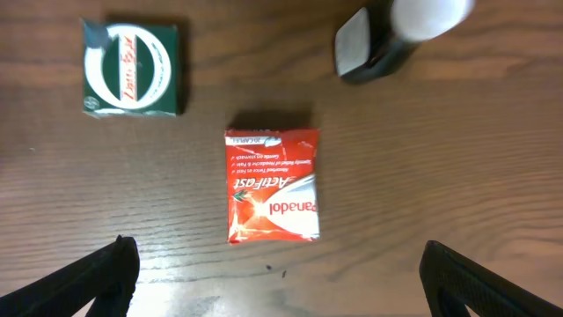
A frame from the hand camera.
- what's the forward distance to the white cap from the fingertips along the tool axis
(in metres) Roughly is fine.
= 0.08
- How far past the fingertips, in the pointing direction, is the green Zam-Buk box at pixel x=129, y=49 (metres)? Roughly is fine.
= 0.13
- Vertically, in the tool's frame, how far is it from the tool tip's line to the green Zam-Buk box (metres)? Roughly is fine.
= up by 0.06
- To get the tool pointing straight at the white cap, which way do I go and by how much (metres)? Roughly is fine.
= right by 0.07 / up by 0.08
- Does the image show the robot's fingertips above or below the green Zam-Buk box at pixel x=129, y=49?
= below
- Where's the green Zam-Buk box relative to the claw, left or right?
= left
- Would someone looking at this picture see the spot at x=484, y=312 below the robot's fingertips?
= yes
